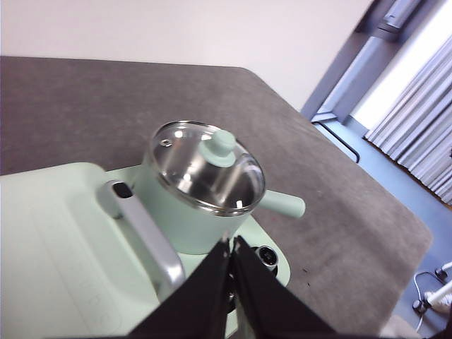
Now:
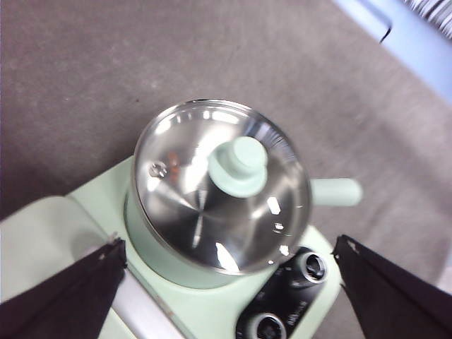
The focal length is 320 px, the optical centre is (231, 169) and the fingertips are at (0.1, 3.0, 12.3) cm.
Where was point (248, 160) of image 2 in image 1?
[225, 141]
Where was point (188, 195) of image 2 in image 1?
[184, 160]
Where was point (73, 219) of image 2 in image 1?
[99, 176]
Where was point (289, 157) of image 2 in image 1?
[250, 158]
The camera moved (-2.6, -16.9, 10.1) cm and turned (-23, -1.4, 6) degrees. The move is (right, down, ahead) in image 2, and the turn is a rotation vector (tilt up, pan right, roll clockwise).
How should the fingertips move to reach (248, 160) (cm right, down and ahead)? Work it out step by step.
Match in image 1: (225, 141)
Lens distortion: small
With the camera's turn undone = (225, 141) rotated by (23, 1.4, -6) degrees = (222, 0)
Disparity in y = 0 - 160 = -160 px
Pixels from centre = 0 - 169 = -169 px
Depth = (focal length * move down - pixels from centre * move ahead) / disparity = (320 * (-16.9) - (-169) * 10.1) / (-160) = (-5408 - (-1706.9)) / (-160) = -3701.1 / (-160) = 23.1 cm
Right of the camera = (x - centre x) * depth / focal length = (248 - 231) * 23.1 / 320 = 1.2 cm
Down from the camera = (y - centre y) * depth / focal length = (160 - 169) * 23.1 / 320 = -0.6 cm
From the fingertips = (right, down, depth) - fingertips = (1.2, -0.6, 23.1) - (0.1, 3.0, 12.3) = (1.1, -3.6, 10.8) cm
Between the fingers? no
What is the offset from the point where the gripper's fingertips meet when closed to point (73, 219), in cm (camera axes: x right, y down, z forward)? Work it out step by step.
Match in image 1: (99, 176)
Lens distortion: small
With the camera's turn undone = (99, 176) rotated by (23, 1.4, -6) degrees = (94, 57)
Disparity in y = 57 - 219 = -162 px
Pixels from centre = 57 - 169 = -112 px
Depth = (focal length * move down - pixels from centre * move ahead) / disparity = (320 * (-16.9) - (-112) * 10.1) / (-162) = (-5408 - (-1131.2)) / (-162) = -4276.8 / (-162) = 26.4 cm
Right of the camera = (x - centre x) * depth / focal length = (73 - 231) * 26.4 / 320 = -13.0 cm
Down from the camera = (y - centre y) * depth / focal length = (219 - 169) * 26.4 / 320 = 4.1 cm
From the fingertips = (right, down, depth) - fingertips = (-13.0, 4.1, 26.4) - (0.1, 3.0, 12.3) = (-13.1, 1.1, 14.1) cm
Between the fingers? no
